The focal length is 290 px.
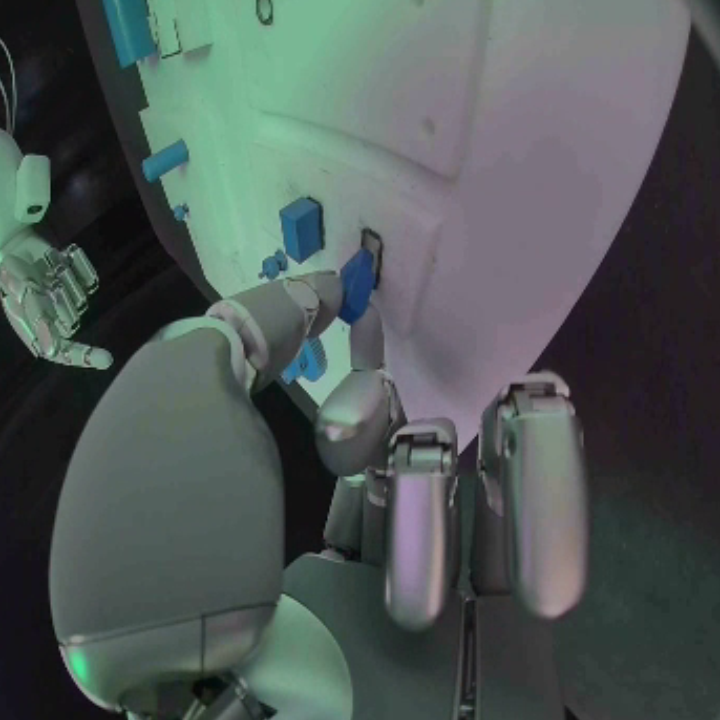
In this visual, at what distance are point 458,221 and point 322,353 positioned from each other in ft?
0.47

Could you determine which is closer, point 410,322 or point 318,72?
point 318,72

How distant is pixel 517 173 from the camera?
74mm

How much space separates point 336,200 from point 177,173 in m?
0.21

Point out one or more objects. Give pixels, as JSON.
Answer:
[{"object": "board", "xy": [456, 80]}]

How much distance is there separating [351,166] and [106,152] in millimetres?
1119

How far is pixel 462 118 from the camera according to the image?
0.237 ft

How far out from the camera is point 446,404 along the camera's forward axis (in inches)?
5.99

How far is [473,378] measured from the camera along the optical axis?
0.425ft

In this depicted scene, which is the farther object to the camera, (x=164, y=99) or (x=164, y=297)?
(x=164, y=297)

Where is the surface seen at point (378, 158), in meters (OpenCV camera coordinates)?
(0.009, -0.063, 0.104)

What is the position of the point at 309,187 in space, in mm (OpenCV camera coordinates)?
(-22, -66, 127)

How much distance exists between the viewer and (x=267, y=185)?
148 millimetres

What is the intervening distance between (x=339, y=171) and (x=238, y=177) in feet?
0.34

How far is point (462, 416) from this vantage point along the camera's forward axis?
14.7cm

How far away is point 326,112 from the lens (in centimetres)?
9.8

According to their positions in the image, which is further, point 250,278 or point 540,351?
point 250,278

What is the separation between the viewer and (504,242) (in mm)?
89
